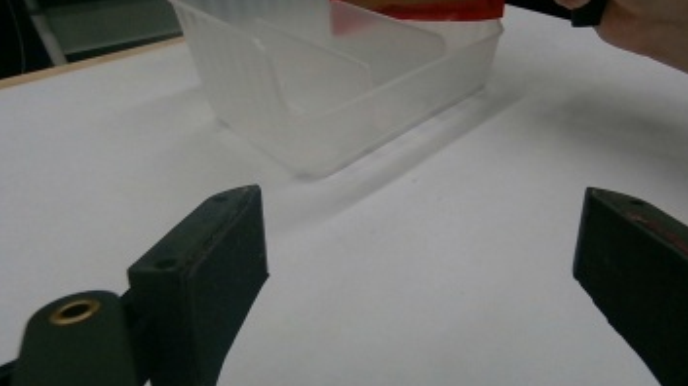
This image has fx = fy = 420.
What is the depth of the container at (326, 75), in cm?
29.4
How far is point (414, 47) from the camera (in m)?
0.318
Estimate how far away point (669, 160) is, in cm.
30.6
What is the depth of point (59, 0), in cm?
134.9
